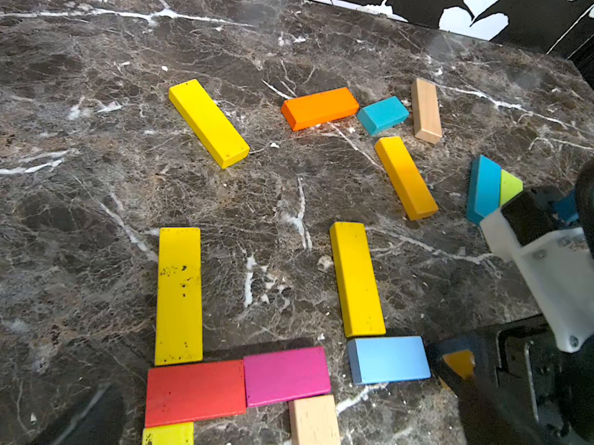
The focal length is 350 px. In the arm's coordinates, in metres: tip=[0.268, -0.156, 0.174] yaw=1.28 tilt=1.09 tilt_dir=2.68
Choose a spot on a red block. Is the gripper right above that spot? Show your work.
Red block: pixel (193, 392)
Spot straight below the gripper: (209, 424)
Gap right in the image ≈ -0.014 m
Gap up in the image ≈ 0.016 m
Image right, in the arm's axes = (cos(yaw), sin(yaw)) = (cos(1.28), sin(1.28)) = (0.287, 0.958)
Image up, in the arm's axes = (-sin(yaw), cos(yaw)) = (-0.958, 0.287)
Move = gap right · image right + gap up · image up = -0.014 · (0.287, 0.958) + 0.016 · (-0.958, 0.287) = (-0.019, -0.009) m
New position = tip + move = (0.268, -0.156) + (-0.019, -0.009) = (0.249, -0.165) m
Distance to move = √((-0.019)² + (-0.009)²) = 0.021 m
Lined up (within 0.02 m)? 0.021 ≥ 0.02, so no
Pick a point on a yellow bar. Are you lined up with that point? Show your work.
Yellow bar: pixel (197, 108)
Spot straight below the gripper: (209, 424)
Gap right in the image ≈ -0.042 m
Gap up in the image ≈ 0.236 m
Image right, in the arm's axes = (cos(yaw), sin(yaw)) = (cos(1.28), sin(1.28)) = (0.287, 0.958)
Image up, in the arm's axes = (-sin(yaw), cos(yaw)) = (-0.958, 0.287)
Move = gap right · image right + gap up · image up = -0.042 · (0.287, 0.958) + 0.236 · (-0.958, 0.287) = (-0.238, 0.027) m
New position = tip + move = (0.268, -0.156) + (-0.238, 0.027) = (0.030, -0.129) m
Distance to move = √((-0.238)² + 0.027²) = 0.240 m
Lined up (within 0.02 m)? 0.240 ≥ 0.02, so no
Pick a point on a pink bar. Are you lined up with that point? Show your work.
Pink bar: pixel (286, 375)
Spot straight below the gripper: (209, 424)
Gap right in the image ≈ 0.046 m
Gap up in the image ≈ 0.026 m
Image right, in the arm's axes = (cos(yaw), sin(yaw)) = (cos(1.28), sin(1.28)) = (0.287, 0.958)
Image up, in the arm's axes = (-sin(yaw), cos(yaw)) = (-0.958, 0.287)
Move = gap right · image right + gap up · image up = 0.046 · (0.287, 0.958) + 0.026 · (-0.958, 0.287) = (-0.012, 0.052) m
New position = tip + move = (0.268, -0.156) + (-0.012, 0.052) = (0.256, -0.104) m
Distance to move = √((-0.012)² + 0.052²) = 0.053 m
Lined up (within 0.02 m)? 0.053 ≥ 0.02, so no
